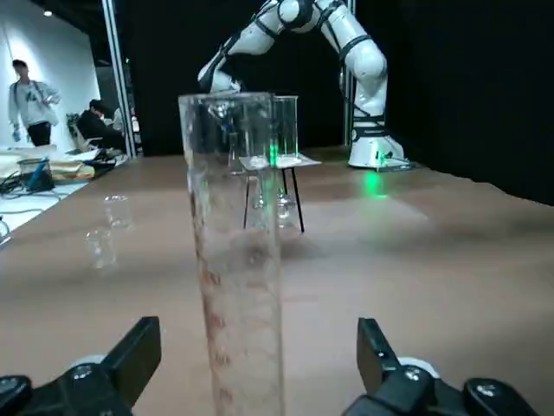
vertical gripper-frame offset to the graduated cylinder @ 235,252, in cm? Round it. Write numbers in words.
Up by four centimetres.
